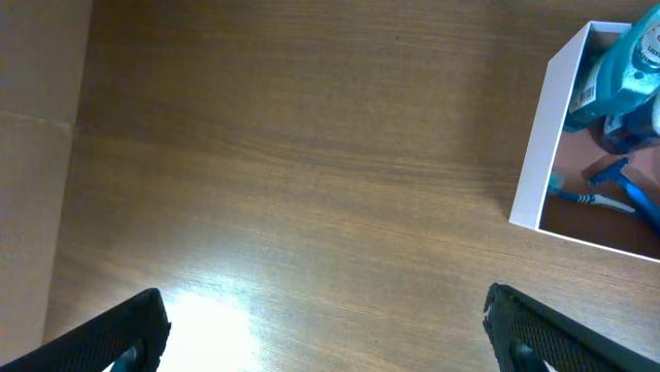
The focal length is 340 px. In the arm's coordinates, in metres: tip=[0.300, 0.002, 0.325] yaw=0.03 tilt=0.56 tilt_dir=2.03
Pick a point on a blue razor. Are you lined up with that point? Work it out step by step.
Blue razor: at (611, 175)
Spot straight below the gripper: (399, 227)
Offset right in the picture ≈ 0.227 m
Offset up in the picture ≈ 0.063 m
Picture right, in the arm's axes = (cos(yaw), sin(yaw)) = (cos(0.03), sin(0.03)) = (1.000, 0.030)
Picture up, in the arm's axes = (-sin(yaw), cos(yaw)) = (-0.030, 1.000)
Move = offset right * picture right + offset up * picture up = 0.227 * (1.000, 0.030) + 0.063 * (-0.030, 1.000) = (0.225, 0.070) m
Target = tip + move = (0.300, 0.002) + (0.225, 0.070) = (0.525, 0.072) m
Length of the move = sqrt(0.225^2 + 0.070^2) = 0.236 m
Lined up (within 0.02 m)? 0.236 >= 0.02, so no
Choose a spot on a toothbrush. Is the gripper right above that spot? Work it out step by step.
Toothbrush: at (594, 199)
Spot straight below the gripper: (399, 227)
Offset right in the picture ≈ 0.211 m
Offset up in the picture ≈ 0.037 m
Picture right, in the arm's axes = (cos(yaw), sin(yaw)) = (cos(0.03), sin(0.03)) = (1.000, 0.030)
Picture up, in the arm's axes = (-sin(yaw), cos(yaw)) = (-0.030, 1.000)
Move = offset right * picture right + offset up * picture up = 0.211 * (1.000, 0.030) + 0.037 * (-0.030, 1.000) = (0.210, 0.043) m
Target = tip + move = (0.300, 0.002) + (0.210, 0.043) = (0.510, 0.045) m
Length of the move = sqrt(0.210^2 + 0.043^2) = 0.214 m
Lined up (within 0.02 m)? 0.214 >= 0.02, so no
